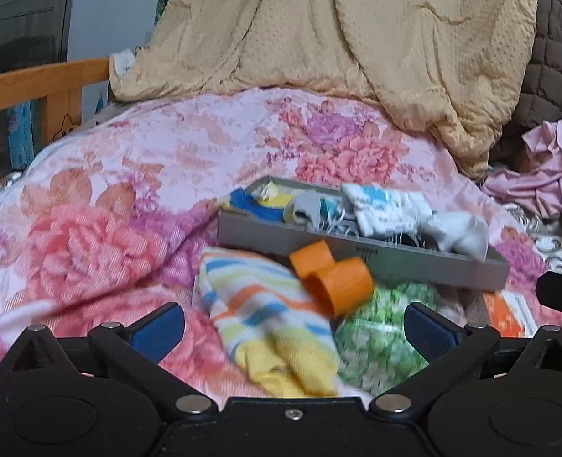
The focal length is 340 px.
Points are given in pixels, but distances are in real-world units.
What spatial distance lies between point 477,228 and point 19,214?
49.1 cm

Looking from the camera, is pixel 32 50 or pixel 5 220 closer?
pixel 5 220

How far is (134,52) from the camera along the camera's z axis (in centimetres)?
74.2

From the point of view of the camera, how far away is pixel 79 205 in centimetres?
31.5

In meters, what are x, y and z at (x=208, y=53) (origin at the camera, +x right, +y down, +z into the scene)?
(-0.217, -0.513, 0.898)

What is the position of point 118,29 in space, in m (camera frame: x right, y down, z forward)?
(-0.705, -0.843, 1.158)

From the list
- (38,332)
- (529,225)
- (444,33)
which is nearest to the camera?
(38,332)

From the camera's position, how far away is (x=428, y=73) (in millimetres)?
881

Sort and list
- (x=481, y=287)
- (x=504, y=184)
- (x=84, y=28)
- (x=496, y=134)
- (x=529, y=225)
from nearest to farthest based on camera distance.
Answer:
(x=481, y=287), (x=529, y=225), (x=504, y=184), (x=496, y=134), (x=84, y=28)

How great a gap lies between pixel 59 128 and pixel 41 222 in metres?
0.394

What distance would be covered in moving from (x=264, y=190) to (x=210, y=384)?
0.382 m

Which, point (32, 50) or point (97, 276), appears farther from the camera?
point (32, 50)

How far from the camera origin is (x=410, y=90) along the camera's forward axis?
0.786 meters

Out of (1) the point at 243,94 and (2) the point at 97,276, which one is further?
(1) the point at 243,94

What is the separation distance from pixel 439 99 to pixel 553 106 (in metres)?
0.334

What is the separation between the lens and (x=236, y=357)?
25.5 cm

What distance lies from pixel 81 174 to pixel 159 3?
1158 mm

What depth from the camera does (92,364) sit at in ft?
0.277

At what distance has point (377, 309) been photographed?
0.312 meters

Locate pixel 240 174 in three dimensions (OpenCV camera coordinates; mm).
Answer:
(-71, -94, 589)

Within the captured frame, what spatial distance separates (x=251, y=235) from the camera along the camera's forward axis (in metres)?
0.378

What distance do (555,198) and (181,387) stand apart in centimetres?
75.9

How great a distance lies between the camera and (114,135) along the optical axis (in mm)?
436
